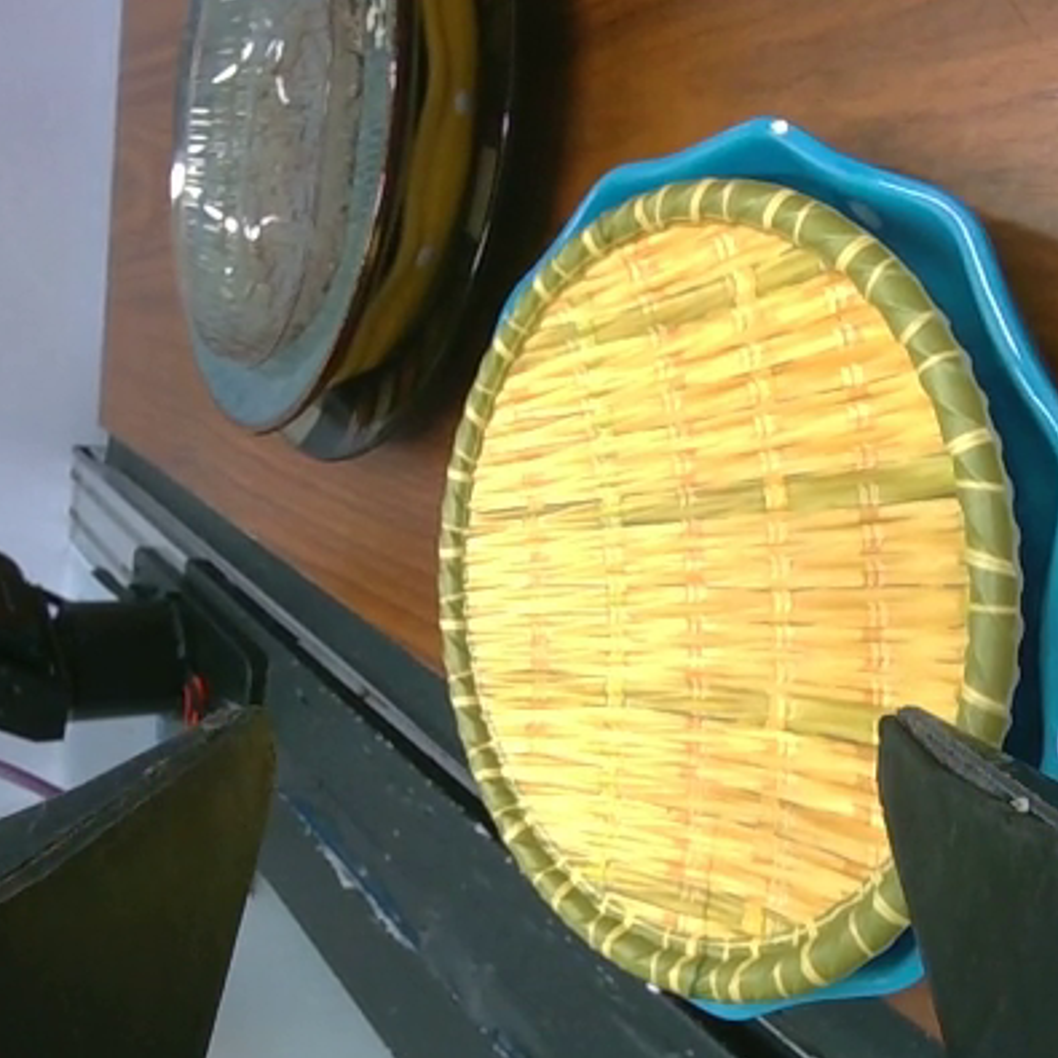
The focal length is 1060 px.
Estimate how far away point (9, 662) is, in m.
0.481
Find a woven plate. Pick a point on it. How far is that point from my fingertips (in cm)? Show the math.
Where the fingertips would meet: pixel (568, 725), depth ≈ 14.9 cm
Woven plate: pixel (727, 542), depth ≈ 23.7 cm
Ahead = object depth - fingertip depth = 23.7 - 14.9 = 8.8 cm
Right of the fingertips ≈ 3.5 cm
Down from the fingertips ≈ -3.0 cm
Distance = √(ahead² + right² + down²) = √(8.8² + 3.5² + (-3.0)²) = 9.9 cm
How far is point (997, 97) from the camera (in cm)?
20.2
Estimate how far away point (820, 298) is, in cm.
20.2
